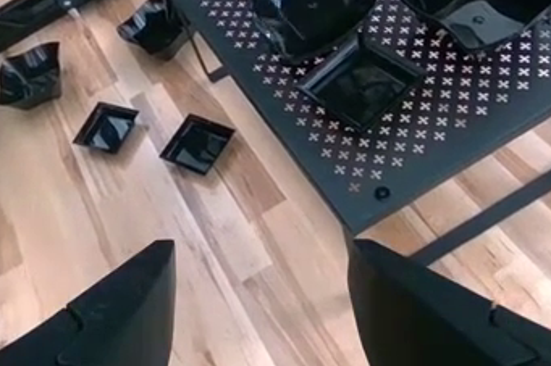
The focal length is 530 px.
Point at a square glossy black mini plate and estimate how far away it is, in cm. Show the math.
Position in the image: (194, 150)
Edge pixels: (183, 166), (210, 121)
Size in pixels = sqrt((210 - 183)**2 + (166 - 121)**2) = 52 px
True size ~ 5.9 cm
Distance from the camera = focal length * true size / size in pixels = 530 * 5.9 / 52 = 60.1 cm
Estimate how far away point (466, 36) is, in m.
0.335
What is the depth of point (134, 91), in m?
0.644
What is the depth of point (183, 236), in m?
0.521
